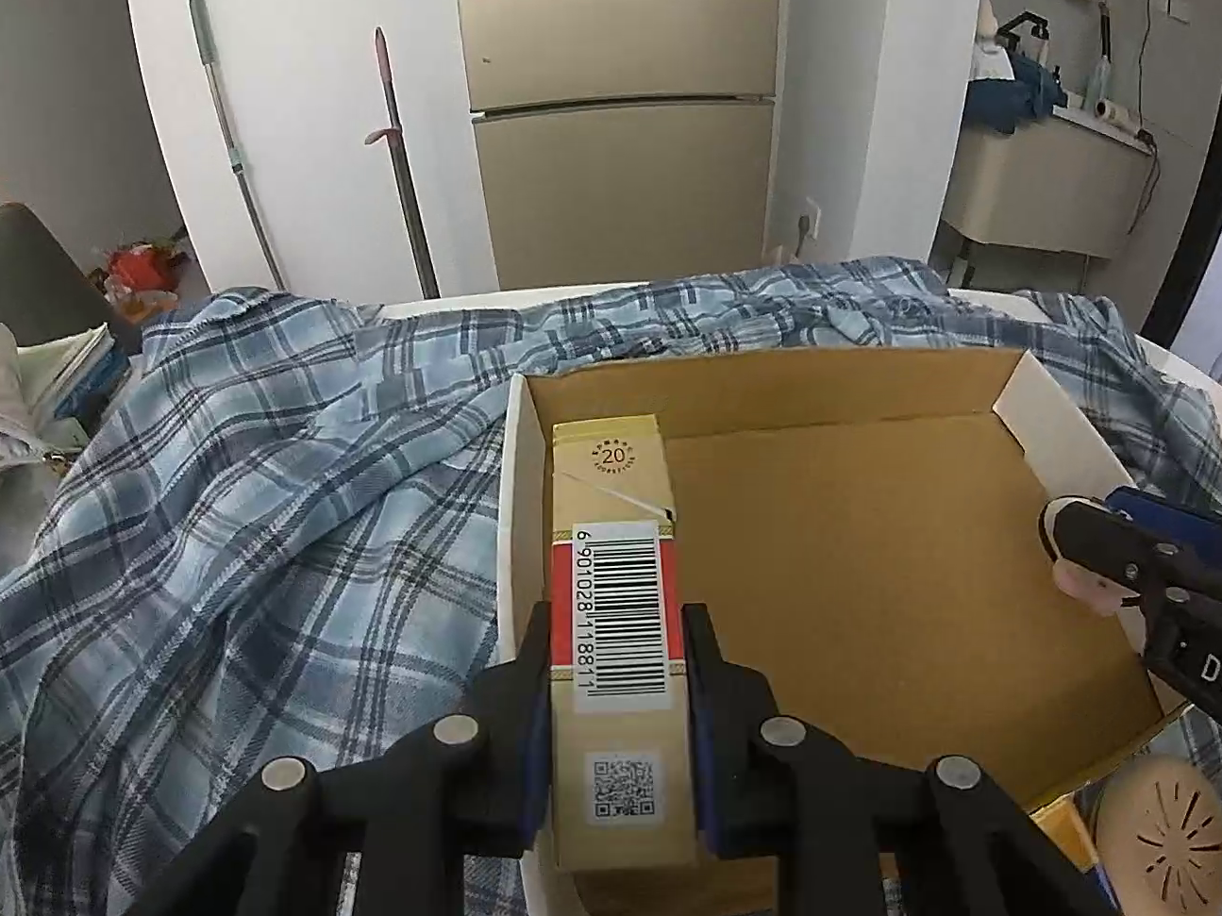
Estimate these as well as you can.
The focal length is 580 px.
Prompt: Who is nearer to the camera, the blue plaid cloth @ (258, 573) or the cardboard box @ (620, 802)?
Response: In the depth comparison of the blue plaid cloth @ (258, 573) and the cardboard box @ (620, 802), the closer one is the cardboard box.

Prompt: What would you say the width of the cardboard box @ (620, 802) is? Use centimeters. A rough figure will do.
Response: Edge to edge, the cardboard box @ (620, 802) spans 2 centimeters.

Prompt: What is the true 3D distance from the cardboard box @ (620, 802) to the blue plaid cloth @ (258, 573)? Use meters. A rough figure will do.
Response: The distance from the cardboard box @ (620, 802) to the blue plaid cloth @ (258, 573) is 0.16 meters.

